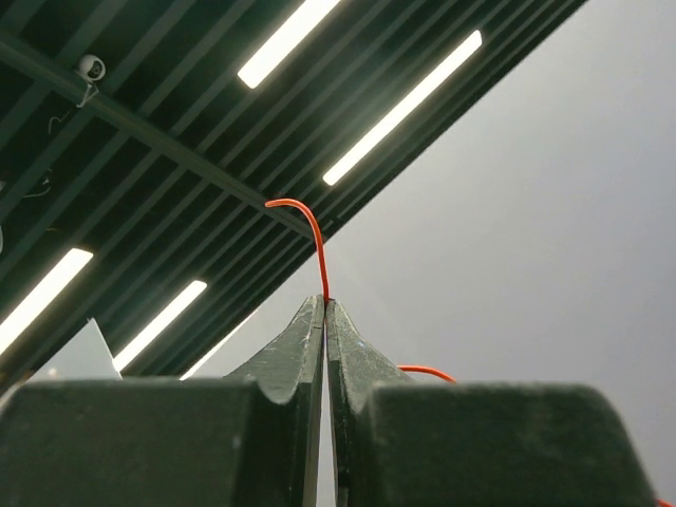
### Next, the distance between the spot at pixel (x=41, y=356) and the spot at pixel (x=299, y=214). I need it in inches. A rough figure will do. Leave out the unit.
57

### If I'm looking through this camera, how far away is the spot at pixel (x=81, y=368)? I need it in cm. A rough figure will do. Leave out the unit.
84

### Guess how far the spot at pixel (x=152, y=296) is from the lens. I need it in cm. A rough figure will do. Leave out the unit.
210

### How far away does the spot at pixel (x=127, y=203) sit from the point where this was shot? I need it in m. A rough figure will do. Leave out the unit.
1.70

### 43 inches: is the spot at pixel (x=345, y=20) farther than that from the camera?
yes

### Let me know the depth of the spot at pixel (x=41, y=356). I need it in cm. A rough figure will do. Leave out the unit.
197

